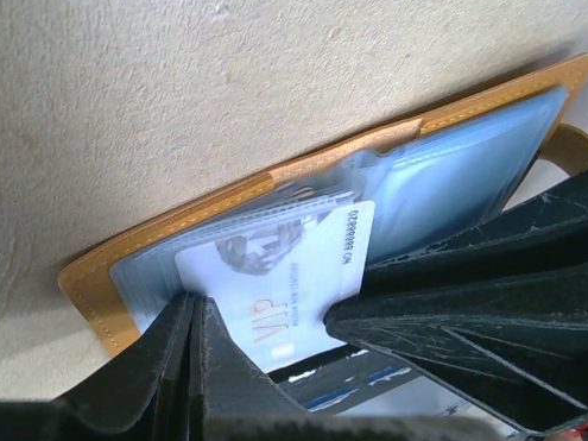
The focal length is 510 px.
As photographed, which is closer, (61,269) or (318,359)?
(61,269)

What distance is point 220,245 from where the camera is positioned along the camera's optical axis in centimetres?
12.9

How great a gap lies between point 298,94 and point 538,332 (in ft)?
0.344

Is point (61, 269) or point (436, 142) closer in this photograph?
point (61, 269)

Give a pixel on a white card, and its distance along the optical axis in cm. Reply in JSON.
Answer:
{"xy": [291, 275], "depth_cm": 15.2}

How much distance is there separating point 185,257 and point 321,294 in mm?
56

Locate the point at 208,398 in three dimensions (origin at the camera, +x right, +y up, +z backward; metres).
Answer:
(-0.013, -0.026, -0.073)

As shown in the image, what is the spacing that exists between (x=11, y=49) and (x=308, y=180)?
0.079 metres

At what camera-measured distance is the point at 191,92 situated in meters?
0.097

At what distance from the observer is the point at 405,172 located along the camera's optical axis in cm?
14.9

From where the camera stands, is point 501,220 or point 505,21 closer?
point 505,21

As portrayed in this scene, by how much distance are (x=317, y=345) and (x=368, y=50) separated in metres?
0.118

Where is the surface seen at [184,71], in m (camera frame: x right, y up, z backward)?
(-0.020, 0.027, -0.092)

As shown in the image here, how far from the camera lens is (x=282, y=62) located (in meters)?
0.104

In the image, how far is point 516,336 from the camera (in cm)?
16.4

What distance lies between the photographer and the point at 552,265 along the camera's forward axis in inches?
6.47

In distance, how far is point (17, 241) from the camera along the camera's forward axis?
0.101 m

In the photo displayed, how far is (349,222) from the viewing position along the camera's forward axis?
14.5cm
